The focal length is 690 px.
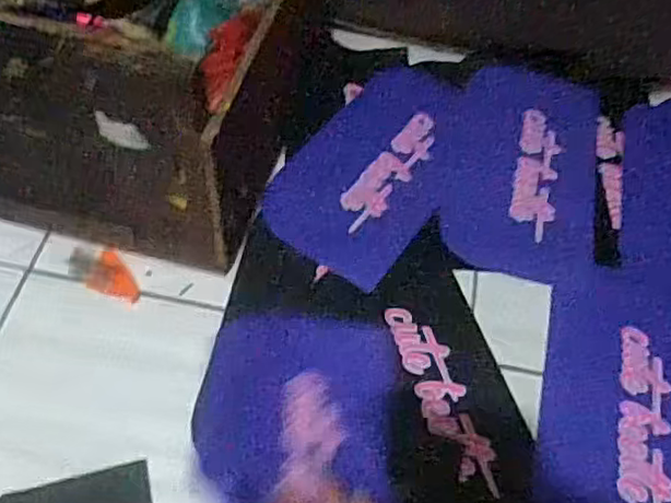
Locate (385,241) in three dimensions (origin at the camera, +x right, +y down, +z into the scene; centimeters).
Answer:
(4.8, -1.0, 66.2)

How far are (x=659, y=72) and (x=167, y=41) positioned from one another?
1.780 ft

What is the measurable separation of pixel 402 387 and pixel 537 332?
0.453ft

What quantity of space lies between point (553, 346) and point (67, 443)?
41.7cm

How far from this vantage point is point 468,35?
817 mm

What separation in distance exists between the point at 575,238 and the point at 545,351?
5.18 inches

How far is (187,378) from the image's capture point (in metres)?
0.569

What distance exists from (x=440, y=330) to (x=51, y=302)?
344 mm

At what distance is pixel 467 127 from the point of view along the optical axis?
0.752 metres

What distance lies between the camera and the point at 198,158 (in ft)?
1.659

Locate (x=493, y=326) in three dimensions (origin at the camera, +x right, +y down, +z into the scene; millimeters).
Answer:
(143, 68, 624)

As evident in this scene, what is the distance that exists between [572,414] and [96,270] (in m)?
0.434

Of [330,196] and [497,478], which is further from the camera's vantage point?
[330,196]

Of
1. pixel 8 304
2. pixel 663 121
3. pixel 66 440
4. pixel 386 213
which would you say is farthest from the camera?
pixel 663 121

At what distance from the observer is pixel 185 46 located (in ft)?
2.306

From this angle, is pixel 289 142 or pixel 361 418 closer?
pixel 361 418

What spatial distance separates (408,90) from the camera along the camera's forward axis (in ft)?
2.570

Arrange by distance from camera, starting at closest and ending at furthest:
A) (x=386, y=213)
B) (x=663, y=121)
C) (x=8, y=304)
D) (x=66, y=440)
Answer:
1. (x=66, y=440)
2. (x=8, y=304)
3. (x=386, y=213)
4. (x=663, y=121)

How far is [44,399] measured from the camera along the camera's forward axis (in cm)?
55.6

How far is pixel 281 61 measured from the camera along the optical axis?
0.763 metres

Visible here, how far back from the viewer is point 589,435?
571 mm

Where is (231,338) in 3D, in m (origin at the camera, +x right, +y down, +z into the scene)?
(-0.090, 0.075, 0.590)

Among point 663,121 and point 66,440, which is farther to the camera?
point 663,121
